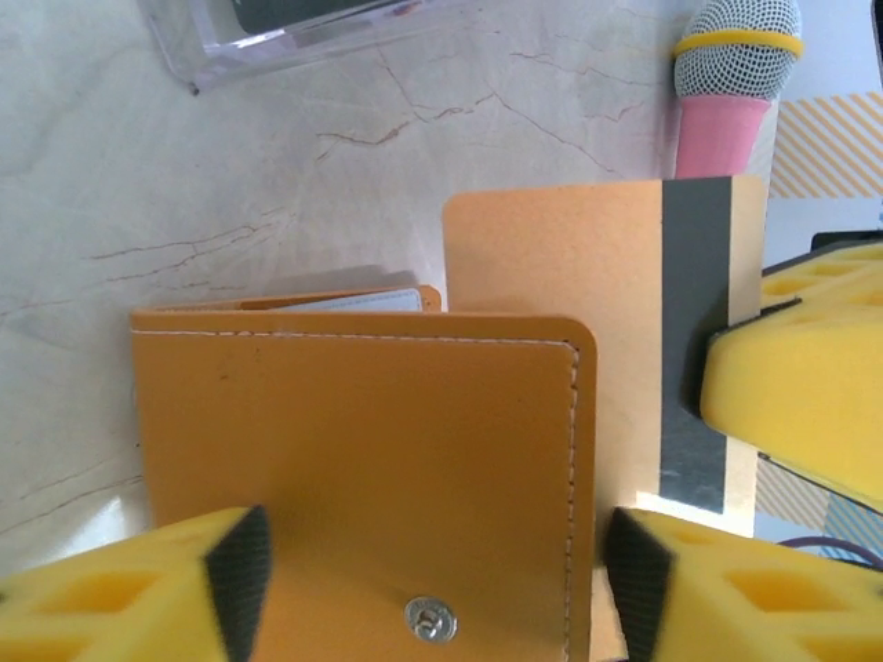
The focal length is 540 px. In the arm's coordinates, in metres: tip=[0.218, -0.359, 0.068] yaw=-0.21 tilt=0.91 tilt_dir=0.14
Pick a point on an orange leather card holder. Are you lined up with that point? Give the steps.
Orange leather card holder: at (360, 443)
Spot straight below the gripper: (438, 537)
Error right in the image: about -0.014 m
Error up in the image: about 0.021 m
Image right, in the arm's axes = (cos(yaw), sin(yaw)) = (cos(-0.21), sin(-0.21)) = (0.978, -0.208)
Image up, in the arm's axes = (-sin(yaw), cos(yaw)) = (0.208, 0.978)
Move = error right * image right + error up * image up = -0.014 * (0.978, -0.208) + 0.021 * (0.208, 0.978) = (-0.009, 0.023) m
New position = tip + move = (0.218, -0.359) + (-0.009, 0.023) = (0.209, -0.336) m
Length of the move = sqrt((-0.009)^2 + 0.023^2) = 0.025 m
Lined up (within 0.02 m)? 0.025 >= 0.02, so no
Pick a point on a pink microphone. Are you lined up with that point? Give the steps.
Pink microphone: at (725, 131)
Spot straight below the gripper: (438, 537)
Error right in the image: about 0.219 m
Error up in the image: about 0.097 m
Image right, in the arm's axes = (cos(yaw), sin(yaw)) = (cos(-0.21), sin(-0.21)) = (0.978, -0.208)
Image up, in the arm's axes = (-sin(yaw), cos(yaw)) = (0.208, 0.978)
Move = error right * image right + error up * image up = 0.219 * (0.978, -0.208) + 0.097 * (0.208, 0.978) = (0.234, 0.049) m
New position = tip + move = (0.218, -0.359) + (0.234, 0.049) = (0.452, -0.310) m
Length of the move = sqrt(0.234^2 + 0.049^2) = 0.239 m
Lined up (within 0.02 m)? 0.239 >= 0.02, so no
